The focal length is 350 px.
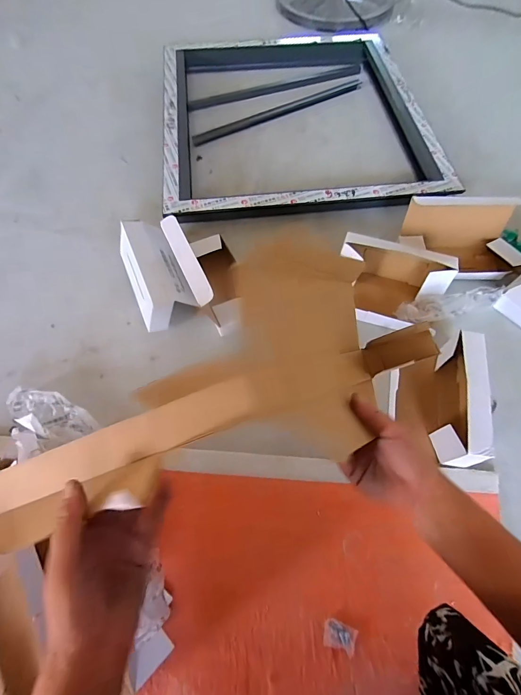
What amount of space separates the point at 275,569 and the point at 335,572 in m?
0.09

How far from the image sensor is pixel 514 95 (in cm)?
109.9

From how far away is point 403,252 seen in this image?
2.351 ft

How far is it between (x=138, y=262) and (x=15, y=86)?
955mm

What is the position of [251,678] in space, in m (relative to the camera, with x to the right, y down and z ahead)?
(-0.012, 0.438, 0.462)

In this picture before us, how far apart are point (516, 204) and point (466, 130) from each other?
0.62m

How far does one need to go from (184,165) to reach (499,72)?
44.02 inches

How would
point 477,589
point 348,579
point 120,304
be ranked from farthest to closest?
point 120,304, point 348,579, point 477,589

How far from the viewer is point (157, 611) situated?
17.21 inches

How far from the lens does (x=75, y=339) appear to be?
70.0 cm

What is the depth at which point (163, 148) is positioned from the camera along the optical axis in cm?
89.1

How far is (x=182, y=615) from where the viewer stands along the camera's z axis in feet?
1.62

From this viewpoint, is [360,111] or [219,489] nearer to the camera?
[219,489]

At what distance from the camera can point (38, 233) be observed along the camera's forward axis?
82.8cm

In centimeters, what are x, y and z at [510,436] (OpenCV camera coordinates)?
(45.5, 16.1, 63.4)

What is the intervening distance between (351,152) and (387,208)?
258 mm

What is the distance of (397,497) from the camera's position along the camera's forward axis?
34.4cm

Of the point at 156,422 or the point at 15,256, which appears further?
the point at 15,256

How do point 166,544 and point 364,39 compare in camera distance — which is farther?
point 364,39

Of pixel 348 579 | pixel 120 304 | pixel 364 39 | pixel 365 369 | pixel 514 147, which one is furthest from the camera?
pixel 364 39

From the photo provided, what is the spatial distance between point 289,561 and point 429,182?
0.87 metres

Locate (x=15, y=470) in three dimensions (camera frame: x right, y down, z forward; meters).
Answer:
(-0.233, 0.118, 0.333)

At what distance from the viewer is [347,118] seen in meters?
1.04
